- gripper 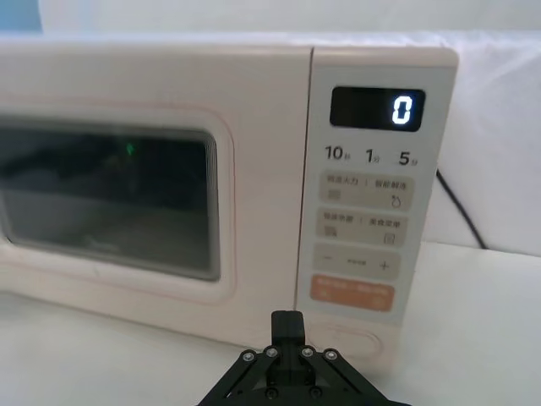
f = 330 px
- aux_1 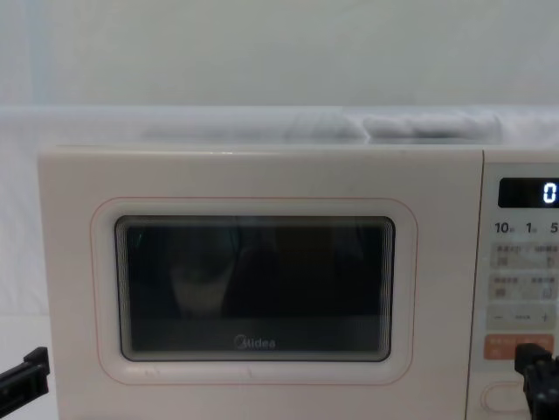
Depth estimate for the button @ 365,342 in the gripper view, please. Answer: 0.258 m
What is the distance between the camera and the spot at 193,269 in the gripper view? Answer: 0.287 m
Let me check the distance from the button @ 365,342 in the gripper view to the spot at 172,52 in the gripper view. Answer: 0.254 m
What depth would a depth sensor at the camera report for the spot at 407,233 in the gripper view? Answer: 0.219 m
